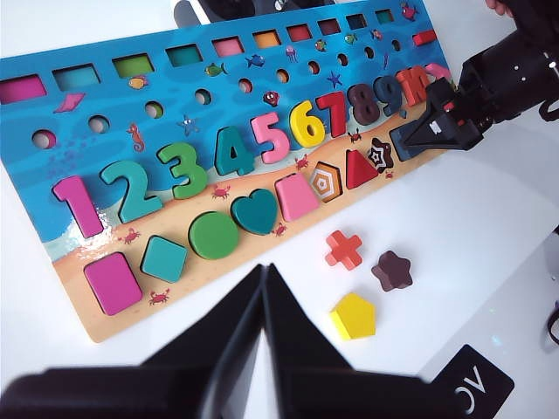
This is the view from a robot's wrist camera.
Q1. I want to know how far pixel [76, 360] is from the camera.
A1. 9.4 inches.

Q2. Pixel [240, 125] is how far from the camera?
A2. 12.2 inches.

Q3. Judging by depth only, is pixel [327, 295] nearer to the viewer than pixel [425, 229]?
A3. Yes.

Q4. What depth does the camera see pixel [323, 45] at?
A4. 14.4 inches.

